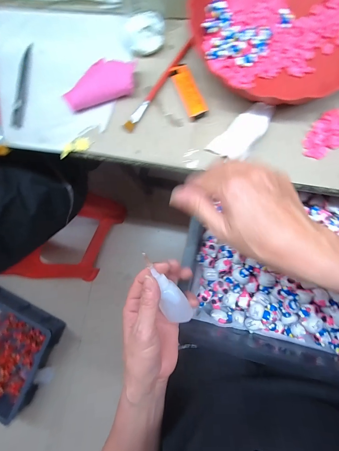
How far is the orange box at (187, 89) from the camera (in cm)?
31.7
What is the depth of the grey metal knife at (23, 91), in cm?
35.9
